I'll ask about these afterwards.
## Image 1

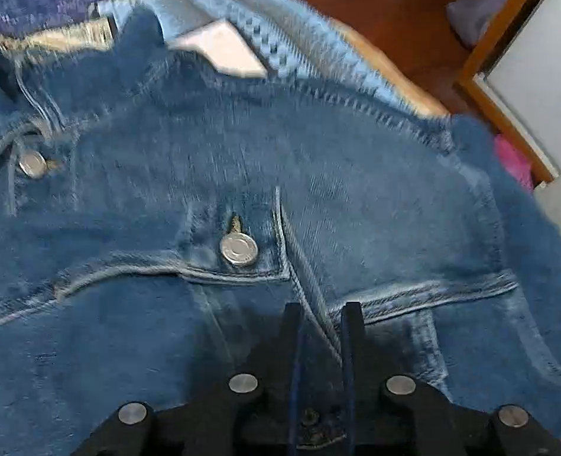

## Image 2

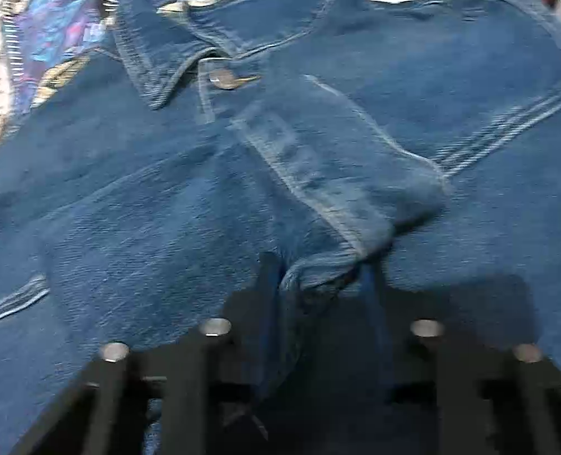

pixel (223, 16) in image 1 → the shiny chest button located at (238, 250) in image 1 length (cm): 24.6
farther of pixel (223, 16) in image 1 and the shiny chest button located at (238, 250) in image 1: pixel (223, 16) in image 1
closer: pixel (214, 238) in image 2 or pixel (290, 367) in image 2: pixel (290, 367) in image 2
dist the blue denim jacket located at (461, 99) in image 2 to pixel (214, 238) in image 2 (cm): 13.3
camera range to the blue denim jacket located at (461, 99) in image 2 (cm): 14.1
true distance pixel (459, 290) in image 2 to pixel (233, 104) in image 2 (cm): 14.6
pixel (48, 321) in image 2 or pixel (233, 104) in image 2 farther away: pixel (233, 104) in image 2
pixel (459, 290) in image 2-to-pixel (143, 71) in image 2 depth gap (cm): 6.7
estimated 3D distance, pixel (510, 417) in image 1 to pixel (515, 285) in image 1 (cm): 15.4
